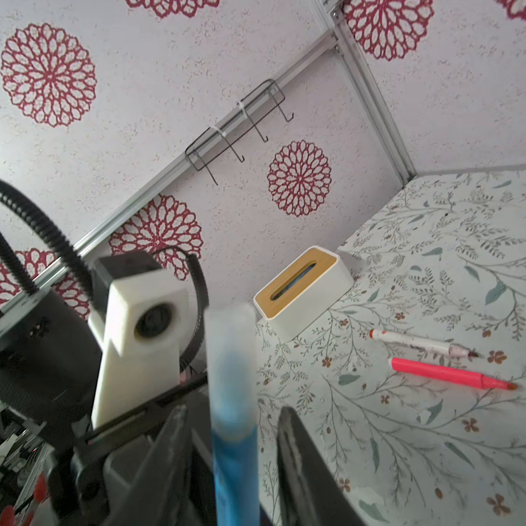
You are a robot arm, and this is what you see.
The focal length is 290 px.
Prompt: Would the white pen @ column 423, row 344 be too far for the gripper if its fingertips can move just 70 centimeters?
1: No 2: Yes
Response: 1: No

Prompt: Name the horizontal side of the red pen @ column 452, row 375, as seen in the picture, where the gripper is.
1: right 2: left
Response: 2: left

